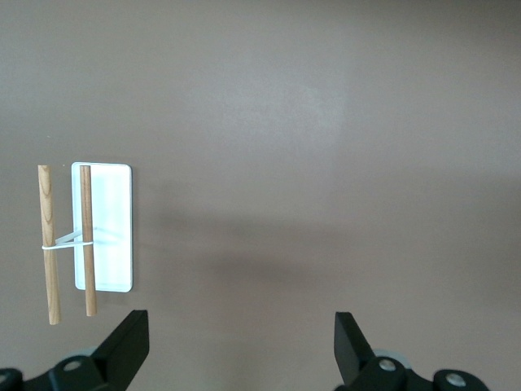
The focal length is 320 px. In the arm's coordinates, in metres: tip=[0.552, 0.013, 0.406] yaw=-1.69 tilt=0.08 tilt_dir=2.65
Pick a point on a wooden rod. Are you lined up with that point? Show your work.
Wooden rod: at (44, 170)
Spot straight below the gripper: (263, 197)
Offset right in the image ≈ -0.277 m
Offset up in the image ≈ 0.067 m
Image right, in the arm's axes = (cos(yaw), sin(yaw)) = (cos(-1.69), sin(-1.69)) = (-0.119, -0.993)
Image up, in the arm's axes = (-sin(yaw), cos(yaw)) = (0.993, -0.119)
Move = offset right × image right + offset up × image up = -0.277 × (-0.119, -0.993) + 0.067 × (0.993, -0.119) = (0.099, 0.267) m
Target = tip + move = (0.552, 0.013) + (0.099, 0.267) = (0.651, 0.280) m
Length of the move = √(0.099² + 0.267²) = 0.285 m
Lined up (within 0.02 m)? 0.285 ≥ 0.02, so no
